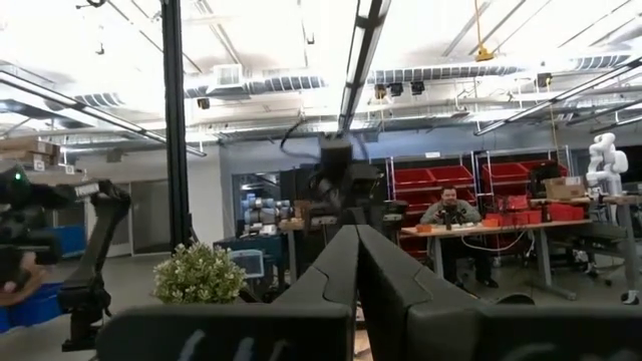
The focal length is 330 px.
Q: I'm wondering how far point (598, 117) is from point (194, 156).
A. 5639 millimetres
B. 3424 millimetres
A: A
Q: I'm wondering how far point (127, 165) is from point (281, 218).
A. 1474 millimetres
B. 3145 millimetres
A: B
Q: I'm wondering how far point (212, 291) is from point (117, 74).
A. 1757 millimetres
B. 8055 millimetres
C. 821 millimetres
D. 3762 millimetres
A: D
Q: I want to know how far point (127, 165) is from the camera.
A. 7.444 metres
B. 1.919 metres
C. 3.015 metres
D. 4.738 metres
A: D
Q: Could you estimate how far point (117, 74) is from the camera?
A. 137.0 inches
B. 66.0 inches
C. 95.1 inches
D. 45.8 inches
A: A
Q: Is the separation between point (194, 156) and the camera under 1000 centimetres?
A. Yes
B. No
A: A
